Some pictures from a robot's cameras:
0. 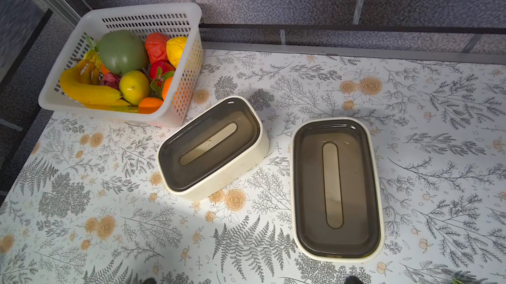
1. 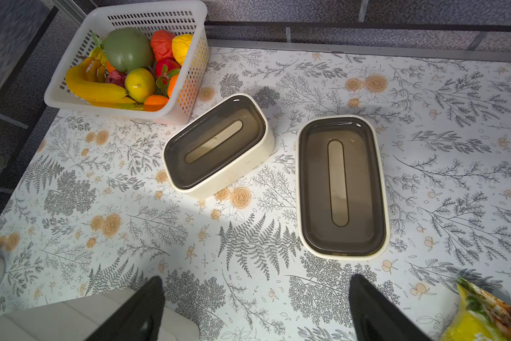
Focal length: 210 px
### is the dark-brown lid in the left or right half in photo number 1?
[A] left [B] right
B

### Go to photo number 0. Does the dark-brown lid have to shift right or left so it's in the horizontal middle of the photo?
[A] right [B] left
B

